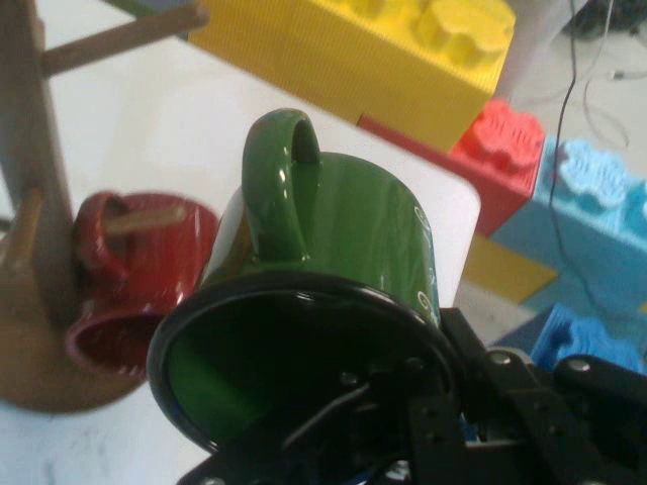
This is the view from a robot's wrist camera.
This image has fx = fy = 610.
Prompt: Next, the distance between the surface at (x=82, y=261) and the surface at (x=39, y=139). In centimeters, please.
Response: 8.4cm.

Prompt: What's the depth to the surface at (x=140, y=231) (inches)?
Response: 13.5in.

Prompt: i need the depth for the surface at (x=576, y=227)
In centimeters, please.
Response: 101.9cm.

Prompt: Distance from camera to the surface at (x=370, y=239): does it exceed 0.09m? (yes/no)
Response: Yes.

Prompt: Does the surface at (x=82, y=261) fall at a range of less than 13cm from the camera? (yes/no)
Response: No.

